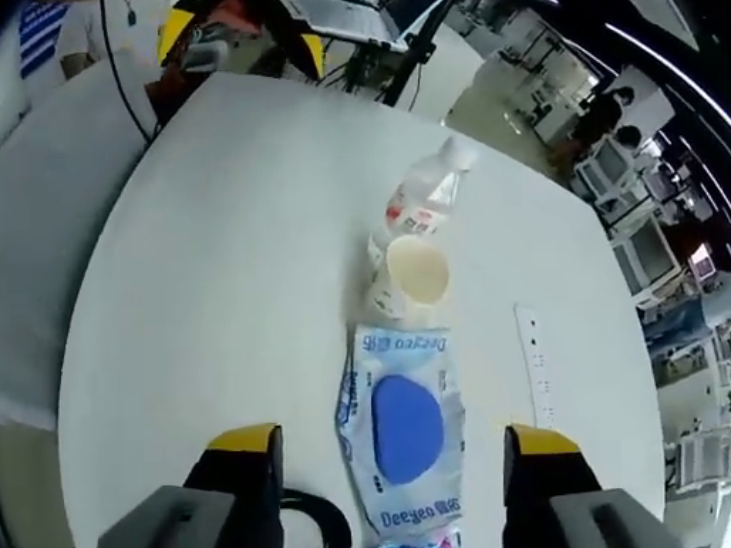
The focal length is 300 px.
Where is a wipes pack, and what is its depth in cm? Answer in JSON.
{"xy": [407, 424], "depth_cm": 27.3}
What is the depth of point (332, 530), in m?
0.198
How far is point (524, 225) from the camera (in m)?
0.554
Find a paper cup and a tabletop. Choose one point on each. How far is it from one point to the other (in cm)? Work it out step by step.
Paper cup: pixel (407, 275), depth ≈ 26.8 cm
Tabletop: pixel (215, 291), depth ≈ 26.5 cm
Difference in the image plane ≈ 19.1 cm
Depth difference = 26.8 - 26.5 = 0.3 cm
Total distance = √(difference in the image plane² + depth difference²) = √(19.1² + 0.3²) = 19.1 cm
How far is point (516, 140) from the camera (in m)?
2.934
